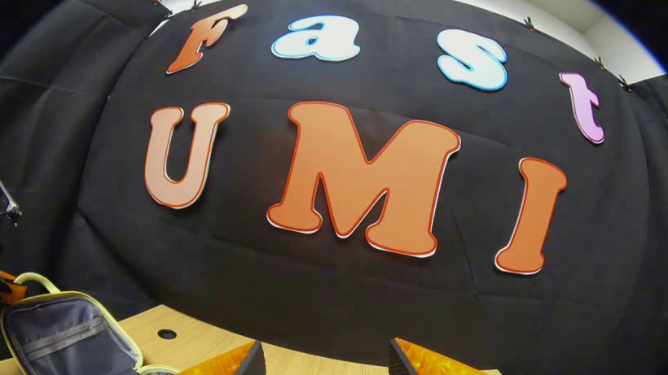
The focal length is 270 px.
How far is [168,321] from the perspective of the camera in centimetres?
52.2

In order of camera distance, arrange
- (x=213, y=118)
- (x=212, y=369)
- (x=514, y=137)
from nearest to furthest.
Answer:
(x=212, y=369) < (x=514, y=137) < (x=213, y=118)

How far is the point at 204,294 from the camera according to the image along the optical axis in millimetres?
545

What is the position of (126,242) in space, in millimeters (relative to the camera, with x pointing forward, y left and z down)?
(561, 589, 148)

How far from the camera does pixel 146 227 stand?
55.6 cm

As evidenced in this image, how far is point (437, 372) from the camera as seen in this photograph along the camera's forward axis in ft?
0.27

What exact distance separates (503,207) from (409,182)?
21.8cm

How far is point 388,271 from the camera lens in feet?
1.59

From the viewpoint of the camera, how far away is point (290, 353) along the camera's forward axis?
528 mm

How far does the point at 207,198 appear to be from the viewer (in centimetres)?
53.8

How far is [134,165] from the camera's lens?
22.95 inches

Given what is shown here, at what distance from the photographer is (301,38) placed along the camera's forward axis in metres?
0.59

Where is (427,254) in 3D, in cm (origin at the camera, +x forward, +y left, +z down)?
(47.5, -18.4, 14.2)

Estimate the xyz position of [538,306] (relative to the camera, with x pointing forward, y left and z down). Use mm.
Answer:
(437, -514, 300)

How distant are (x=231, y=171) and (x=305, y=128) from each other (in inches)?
7.37

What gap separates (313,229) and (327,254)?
0.06 meters

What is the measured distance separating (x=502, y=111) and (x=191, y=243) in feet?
2.62

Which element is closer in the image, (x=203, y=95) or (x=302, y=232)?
(x=302, y=232)

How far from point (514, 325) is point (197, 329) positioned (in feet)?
2.71

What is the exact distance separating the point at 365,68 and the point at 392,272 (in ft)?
1.65

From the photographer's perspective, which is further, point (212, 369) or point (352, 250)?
point (352, 250)

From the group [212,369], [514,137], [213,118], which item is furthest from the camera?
[213,118]

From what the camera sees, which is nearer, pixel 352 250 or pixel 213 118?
pixel 352 250
